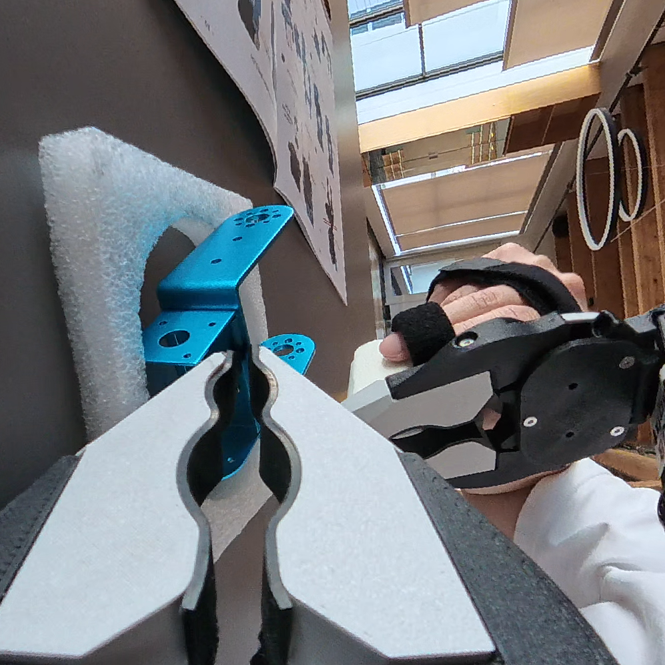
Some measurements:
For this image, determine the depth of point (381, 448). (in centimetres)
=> About 9.7 centimetres.
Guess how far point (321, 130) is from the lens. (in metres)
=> About 0.470 metres.
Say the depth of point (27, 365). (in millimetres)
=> About 105 millimetres.
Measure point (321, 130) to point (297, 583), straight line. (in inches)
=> About 17.6 inches.
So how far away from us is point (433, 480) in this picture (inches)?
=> About 3.6 inches.
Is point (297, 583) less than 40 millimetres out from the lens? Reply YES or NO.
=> NO.
